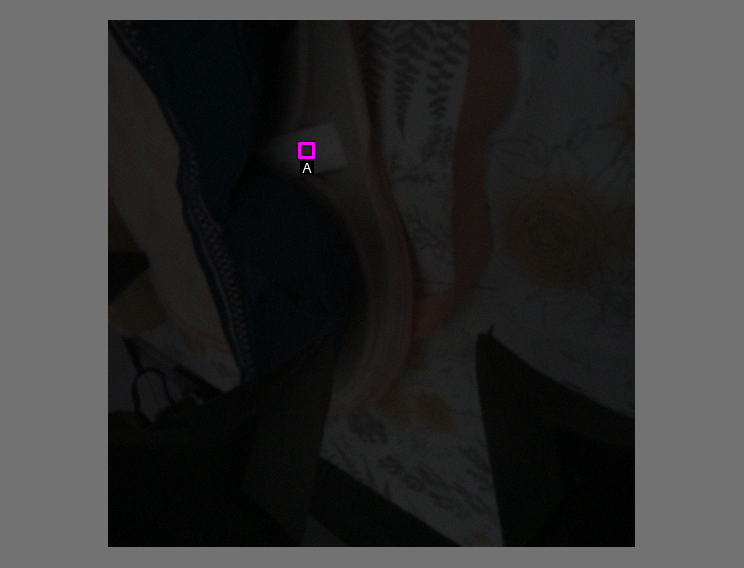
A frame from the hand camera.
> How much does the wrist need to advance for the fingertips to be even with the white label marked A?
0.113m
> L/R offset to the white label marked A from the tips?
left 0.051m
